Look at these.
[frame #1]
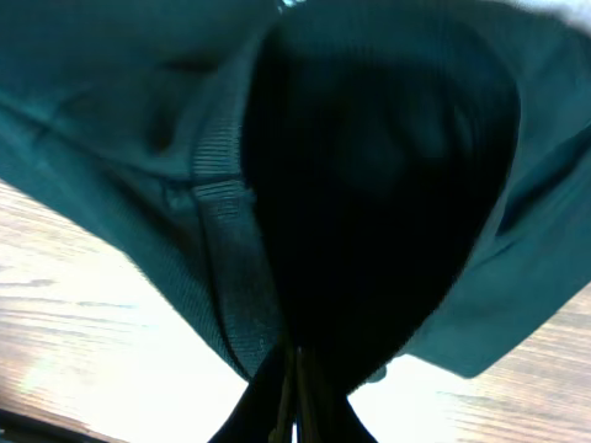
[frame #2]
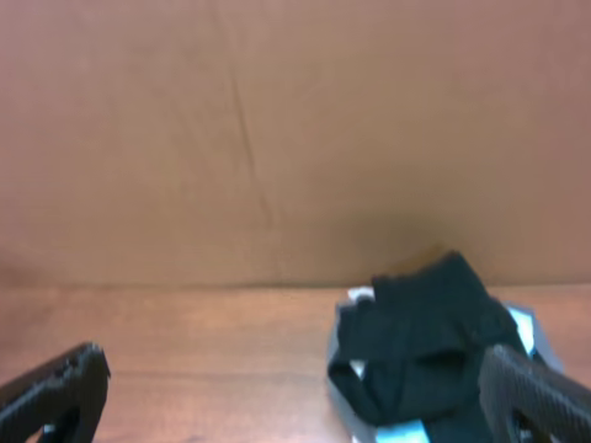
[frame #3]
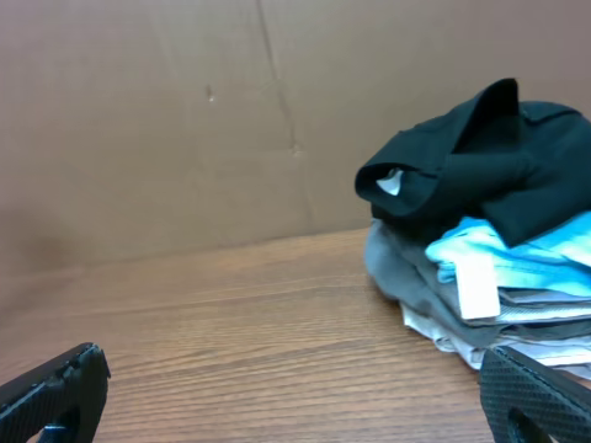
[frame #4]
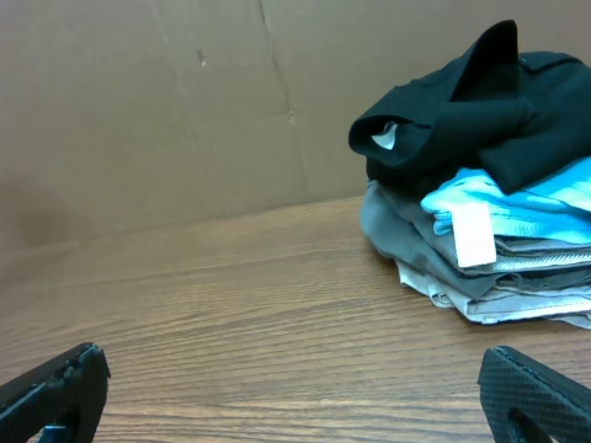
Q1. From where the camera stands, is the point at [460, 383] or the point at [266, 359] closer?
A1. the point at [460, 383]

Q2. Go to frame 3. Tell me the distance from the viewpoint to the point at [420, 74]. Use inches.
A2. 21.2 in

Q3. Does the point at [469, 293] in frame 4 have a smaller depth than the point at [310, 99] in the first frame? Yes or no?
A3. no

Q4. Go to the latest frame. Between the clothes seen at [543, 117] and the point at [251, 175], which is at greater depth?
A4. the point at [251, 175]

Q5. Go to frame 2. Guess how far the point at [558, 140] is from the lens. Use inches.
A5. 18.5 in

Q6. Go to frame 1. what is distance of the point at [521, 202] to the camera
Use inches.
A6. 8.2 in

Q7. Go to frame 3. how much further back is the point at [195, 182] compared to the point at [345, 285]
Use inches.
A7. 5.4 in

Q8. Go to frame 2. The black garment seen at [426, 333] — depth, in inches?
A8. 17.5 in

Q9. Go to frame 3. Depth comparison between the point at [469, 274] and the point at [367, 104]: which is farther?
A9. the point at [367, 104]

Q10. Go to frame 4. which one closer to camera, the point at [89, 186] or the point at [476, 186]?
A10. the point at [476, 186]

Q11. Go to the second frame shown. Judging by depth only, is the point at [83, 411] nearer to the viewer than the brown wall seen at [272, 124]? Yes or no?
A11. yes

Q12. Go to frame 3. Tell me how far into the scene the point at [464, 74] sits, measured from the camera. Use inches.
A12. 21.0 in

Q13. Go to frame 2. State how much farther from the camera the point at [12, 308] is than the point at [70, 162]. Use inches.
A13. 9.7 in

